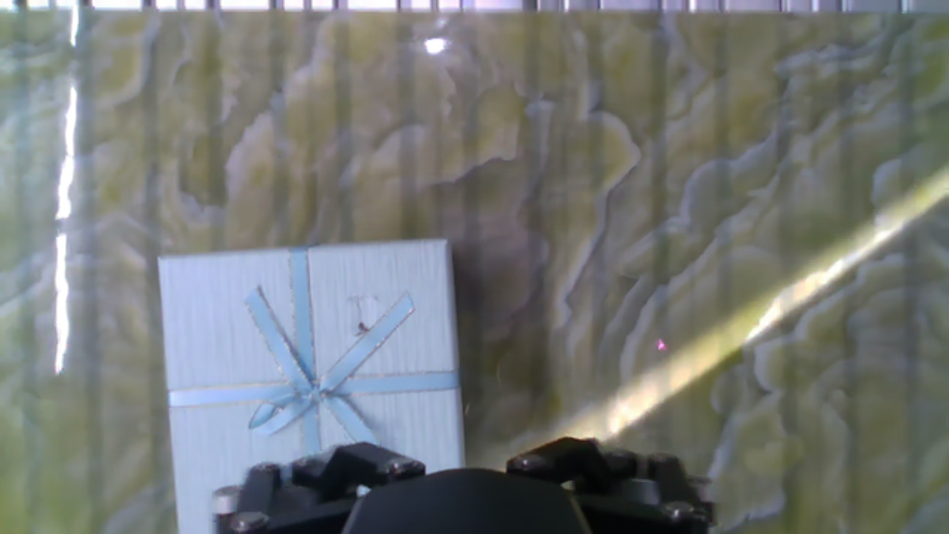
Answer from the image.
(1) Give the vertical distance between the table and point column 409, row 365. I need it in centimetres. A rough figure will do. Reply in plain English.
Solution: Point column 409, row 365 is 8 cm above the table.
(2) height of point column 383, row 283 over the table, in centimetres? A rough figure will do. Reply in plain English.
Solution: Point column 383, row 283 is 8 cm above the table.
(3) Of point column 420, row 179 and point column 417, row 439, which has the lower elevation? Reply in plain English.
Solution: Of point column 420, row 179 and point column 417, row 439, point column 420, row 179 is lower.
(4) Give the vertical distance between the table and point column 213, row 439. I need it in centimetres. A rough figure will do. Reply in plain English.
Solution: Relative to the table, the height of point column 213, row 439 is 7 cm.
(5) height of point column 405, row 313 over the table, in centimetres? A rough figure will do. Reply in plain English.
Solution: Measured up from the table, point column 405, row 313 is at 8 cm.
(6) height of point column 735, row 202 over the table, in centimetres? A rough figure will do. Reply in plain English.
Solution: Point column 735, row 202 is 0 cm above the table.
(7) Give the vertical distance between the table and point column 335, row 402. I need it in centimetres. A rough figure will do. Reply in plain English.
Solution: Point column 335, row 402 is 8 cm above the table.
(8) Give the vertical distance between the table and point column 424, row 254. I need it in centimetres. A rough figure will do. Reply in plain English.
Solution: Point column 424, row 254 is 7 cm above the table.
